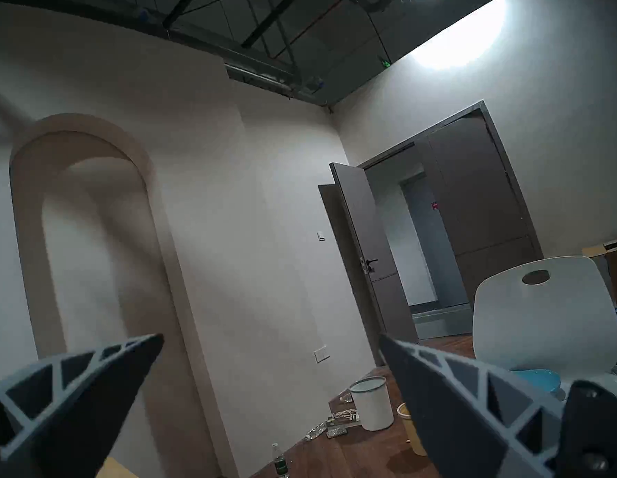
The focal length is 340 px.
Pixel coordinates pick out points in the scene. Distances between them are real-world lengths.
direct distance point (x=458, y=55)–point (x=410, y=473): 3.7 m
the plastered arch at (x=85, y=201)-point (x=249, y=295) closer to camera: the plastered arch at (x=85, y=201)
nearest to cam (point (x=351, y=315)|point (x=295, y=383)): point (x=295, y=383)
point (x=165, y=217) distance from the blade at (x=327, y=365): no blade in this image
